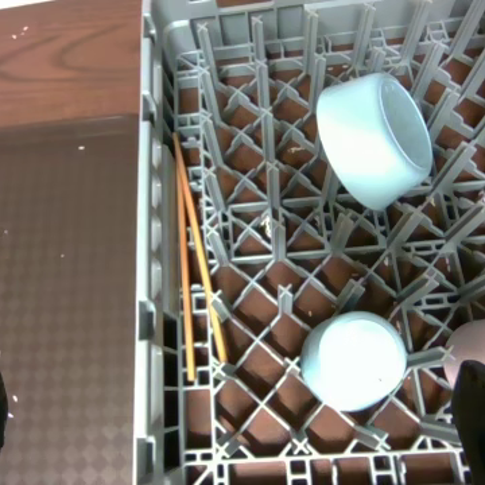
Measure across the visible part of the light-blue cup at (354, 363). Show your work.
True size ≈ 6.0 cm
Edge pixels: (332, 318), (374, 402)
Apparent size = √((374 - 332)² + (402 - 318)²) = 94 px
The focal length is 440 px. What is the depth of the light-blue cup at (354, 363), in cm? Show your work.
Depth = focal length · true size / apparent size = 440 · 6.0 / 94 = 28.1 cm
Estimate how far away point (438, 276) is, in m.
0.385
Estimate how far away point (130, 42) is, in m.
0.544
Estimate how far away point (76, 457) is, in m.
0.385
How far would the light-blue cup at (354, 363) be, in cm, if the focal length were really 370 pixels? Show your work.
Depth = focal length · true size / apparent size = 370 · 6.0 / 94 = 23.6 cm
